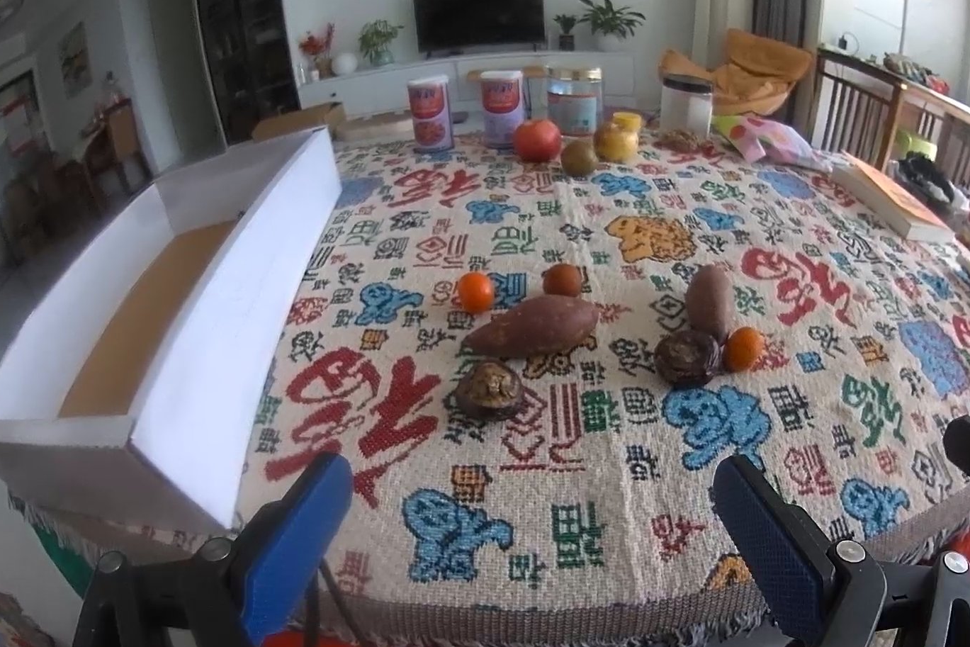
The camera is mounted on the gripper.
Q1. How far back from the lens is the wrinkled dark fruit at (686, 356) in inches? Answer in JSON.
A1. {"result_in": 10.8}

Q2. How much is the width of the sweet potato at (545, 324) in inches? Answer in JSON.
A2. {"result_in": 1.5}

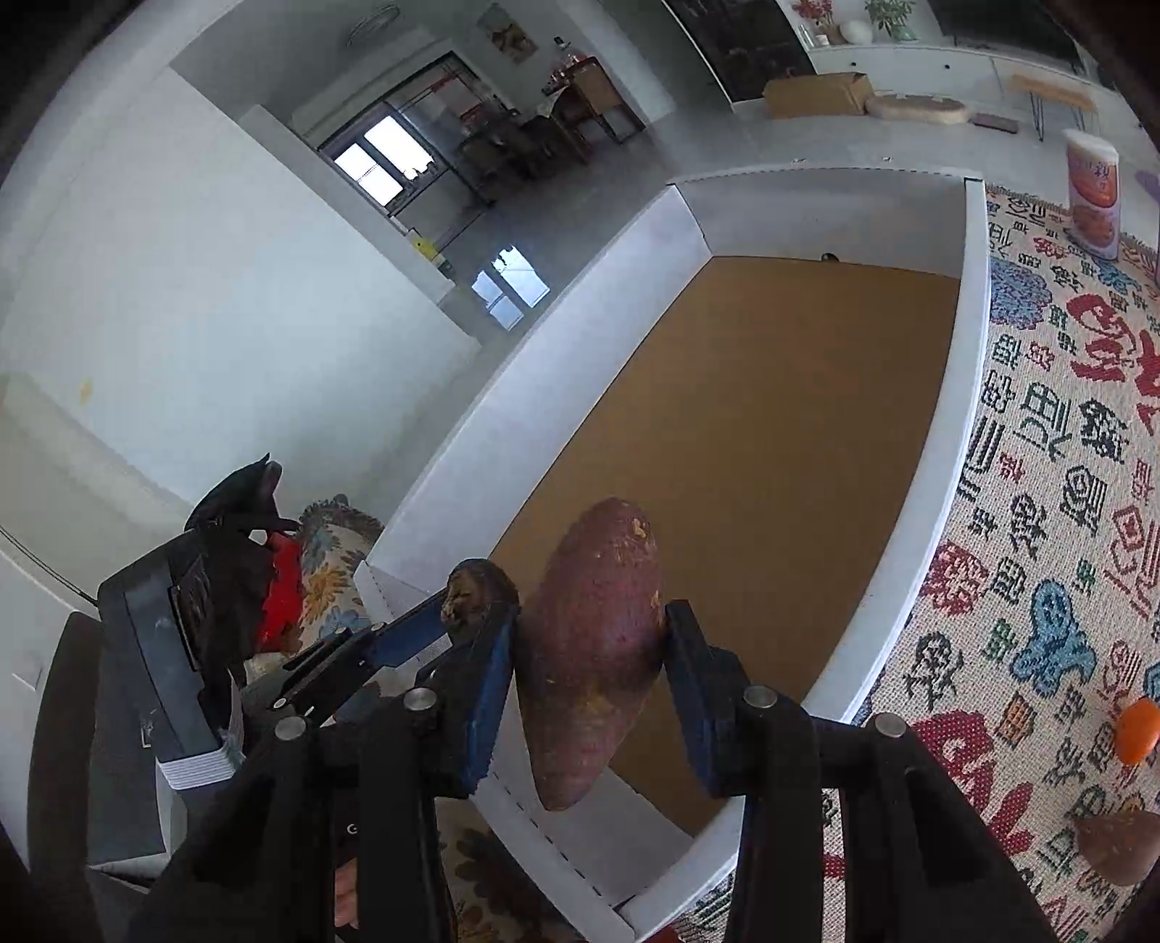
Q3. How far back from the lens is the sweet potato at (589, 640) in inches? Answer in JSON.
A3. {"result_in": 3.8}

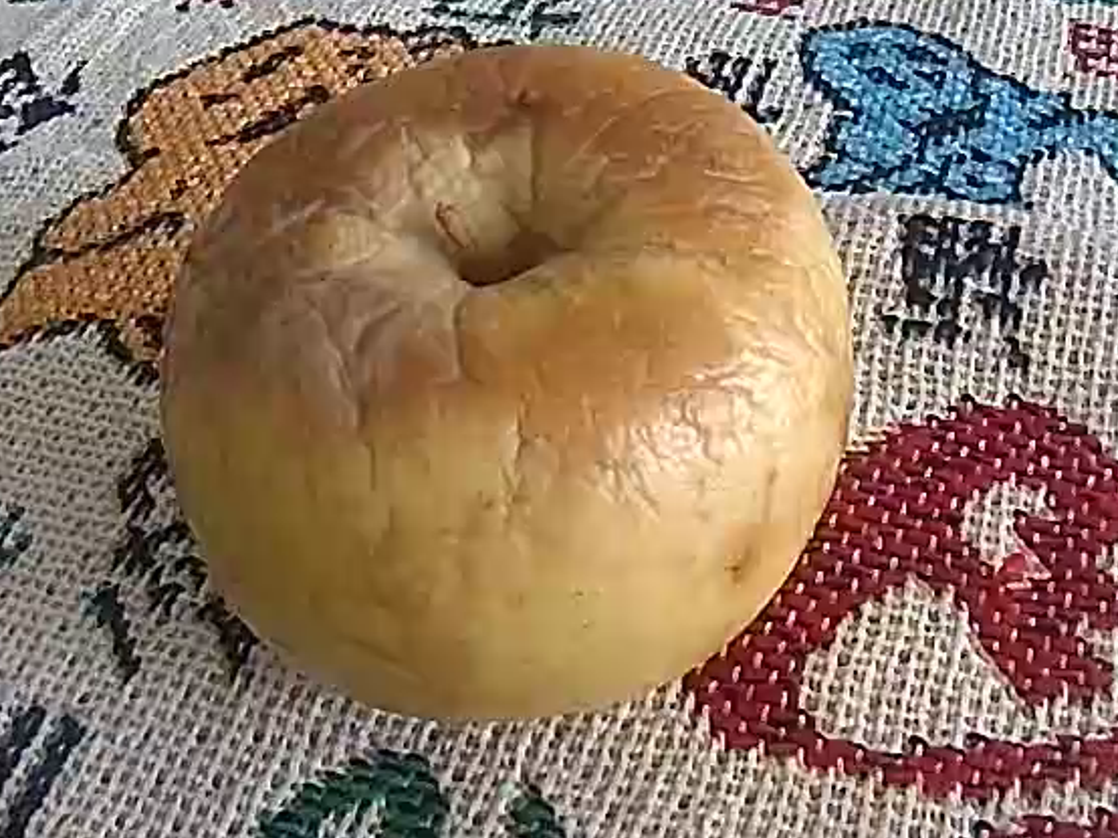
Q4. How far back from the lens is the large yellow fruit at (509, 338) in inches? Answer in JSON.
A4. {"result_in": 3.7}

